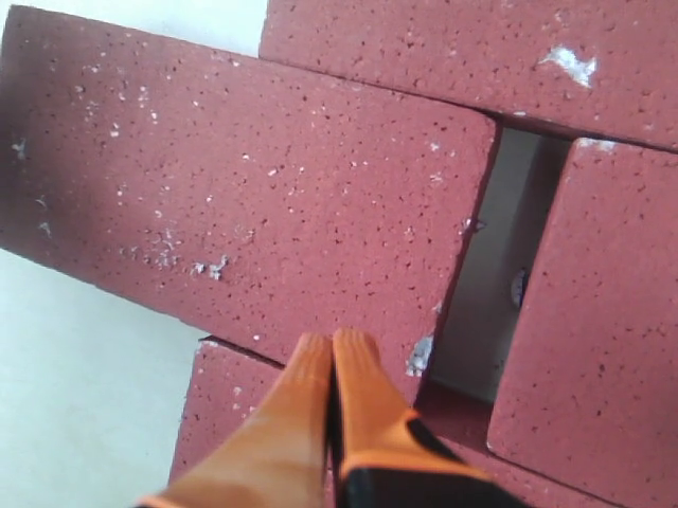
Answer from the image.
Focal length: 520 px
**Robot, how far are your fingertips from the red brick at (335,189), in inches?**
4.0 inches

